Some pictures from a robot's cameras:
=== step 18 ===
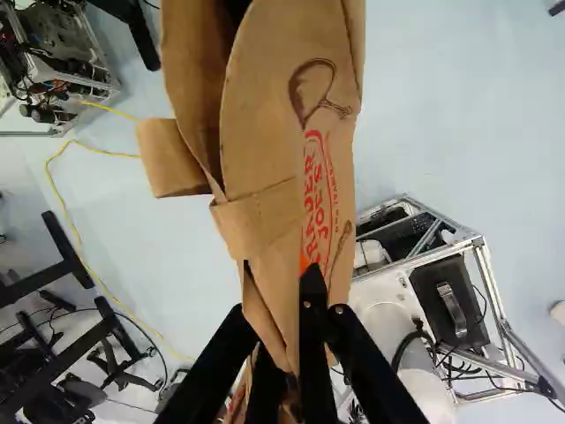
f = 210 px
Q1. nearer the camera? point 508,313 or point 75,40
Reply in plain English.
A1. Point 75,40 is the nearer one.

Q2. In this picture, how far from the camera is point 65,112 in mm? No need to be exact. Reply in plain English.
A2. 1012 millimeters.

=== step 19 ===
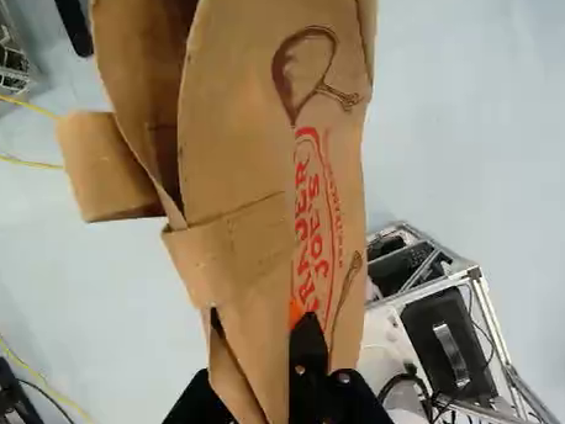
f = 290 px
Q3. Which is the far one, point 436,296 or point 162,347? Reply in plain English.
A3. Point 162,347 lies farther out.

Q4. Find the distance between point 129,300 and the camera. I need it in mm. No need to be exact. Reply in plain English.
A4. It's about 1283 millimeters away.

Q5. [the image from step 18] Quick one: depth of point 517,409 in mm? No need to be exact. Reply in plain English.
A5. 1234 millimeters.

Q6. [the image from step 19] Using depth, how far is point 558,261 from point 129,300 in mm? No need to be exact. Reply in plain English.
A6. 1769 millimeters or so.

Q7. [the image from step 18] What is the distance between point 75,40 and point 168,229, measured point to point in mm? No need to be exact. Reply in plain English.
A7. Looks like 913 millimeters.

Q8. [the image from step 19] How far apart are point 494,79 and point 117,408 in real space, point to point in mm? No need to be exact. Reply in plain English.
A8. Estimated: 2171 millimeters.

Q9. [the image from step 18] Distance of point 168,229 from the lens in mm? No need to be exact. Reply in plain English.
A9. Point 168,229 sits about 1244 millimeters away.

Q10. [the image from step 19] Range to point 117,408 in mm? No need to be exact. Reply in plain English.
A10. 1396 millimeters from the camera.

